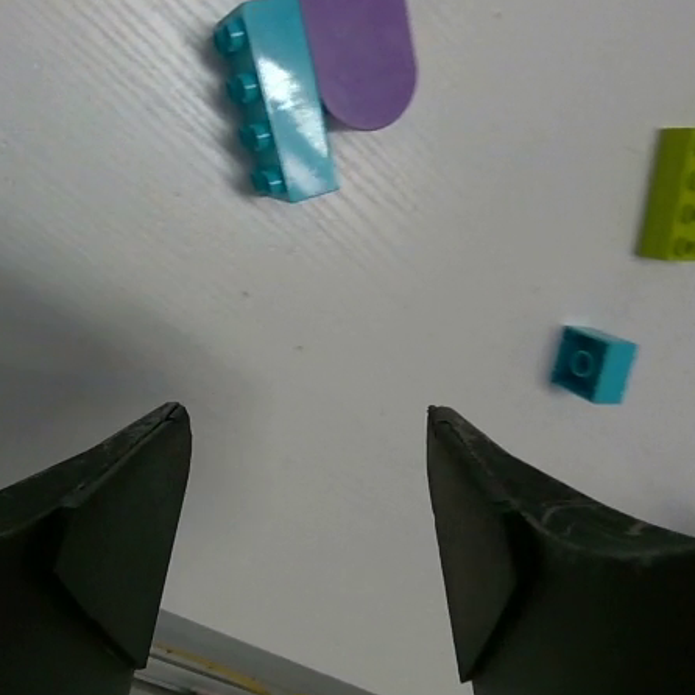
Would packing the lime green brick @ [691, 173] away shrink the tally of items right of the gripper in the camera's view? yes
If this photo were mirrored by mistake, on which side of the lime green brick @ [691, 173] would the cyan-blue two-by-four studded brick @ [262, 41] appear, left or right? right
